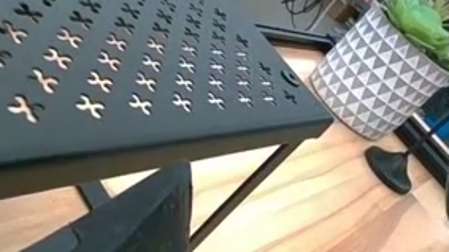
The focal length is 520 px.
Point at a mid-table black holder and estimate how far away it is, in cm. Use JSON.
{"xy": [16, 53], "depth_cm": 11.3}
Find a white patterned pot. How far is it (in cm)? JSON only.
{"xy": [376, 78], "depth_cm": 60.2}
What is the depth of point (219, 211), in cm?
23.6
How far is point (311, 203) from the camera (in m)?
0.437
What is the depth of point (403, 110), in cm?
62.6
